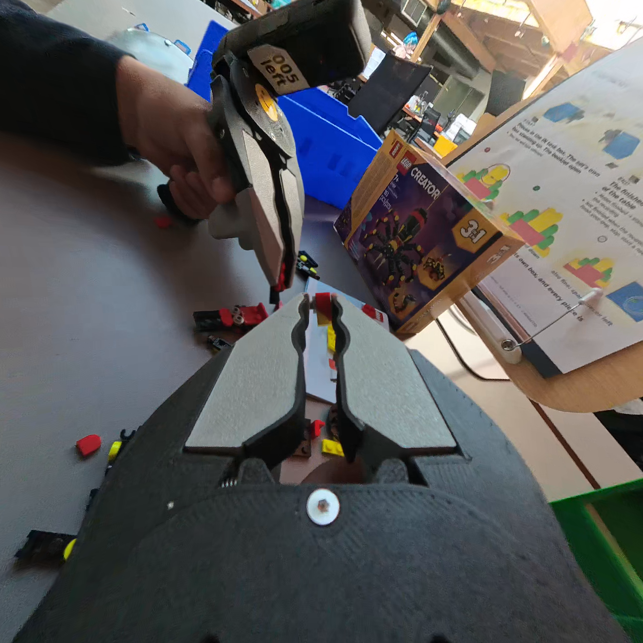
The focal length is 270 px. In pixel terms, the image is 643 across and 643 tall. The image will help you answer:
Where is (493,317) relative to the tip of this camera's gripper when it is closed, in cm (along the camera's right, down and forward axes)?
(17.2, 1.0, 11.7)

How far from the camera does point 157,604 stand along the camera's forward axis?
0.128ft

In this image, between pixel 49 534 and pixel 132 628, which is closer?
pixel 132 628

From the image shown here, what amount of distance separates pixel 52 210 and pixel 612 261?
470mm

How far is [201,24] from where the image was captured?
2.909ft

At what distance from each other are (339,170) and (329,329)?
0.275m

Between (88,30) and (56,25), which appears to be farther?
(88,30)

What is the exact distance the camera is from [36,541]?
101 millimetres

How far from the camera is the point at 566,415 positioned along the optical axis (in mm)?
386

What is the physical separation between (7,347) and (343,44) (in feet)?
0.855

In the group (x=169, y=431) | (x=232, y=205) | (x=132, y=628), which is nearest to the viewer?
(x=132, y=628)

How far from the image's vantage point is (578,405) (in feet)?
0.774

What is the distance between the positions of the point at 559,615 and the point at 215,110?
9.53 inches

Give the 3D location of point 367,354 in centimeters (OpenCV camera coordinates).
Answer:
(1.6, 1.1, 9.3)

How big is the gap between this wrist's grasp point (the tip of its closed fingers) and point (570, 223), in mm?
297

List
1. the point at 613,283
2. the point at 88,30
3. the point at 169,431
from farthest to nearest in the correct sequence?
the point at 88,30 > the point at 613,283 > the point at 169,431

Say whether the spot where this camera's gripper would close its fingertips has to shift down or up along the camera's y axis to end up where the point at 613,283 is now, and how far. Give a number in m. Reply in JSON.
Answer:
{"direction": "up", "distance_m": 0.021}

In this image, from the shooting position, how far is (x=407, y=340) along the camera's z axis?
0.312 metres

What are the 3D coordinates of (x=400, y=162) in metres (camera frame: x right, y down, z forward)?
(0.089, -0.179, 0.304)

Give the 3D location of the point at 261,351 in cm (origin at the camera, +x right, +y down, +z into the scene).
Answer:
(-2.1, 1.0, 9.3)

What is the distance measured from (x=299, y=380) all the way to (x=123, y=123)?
28.9cm

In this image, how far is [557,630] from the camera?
0.122ft

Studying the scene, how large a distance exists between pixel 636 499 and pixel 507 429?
0.674 feet

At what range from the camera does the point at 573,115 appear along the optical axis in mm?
306

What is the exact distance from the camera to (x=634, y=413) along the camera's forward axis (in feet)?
4.051

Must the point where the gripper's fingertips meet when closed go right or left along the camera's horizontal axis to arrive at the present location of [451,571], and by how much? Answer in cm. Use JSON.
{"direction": "right", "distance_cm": 2.1}

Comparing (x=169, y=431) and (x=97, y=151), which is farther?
(x=97, y=151)
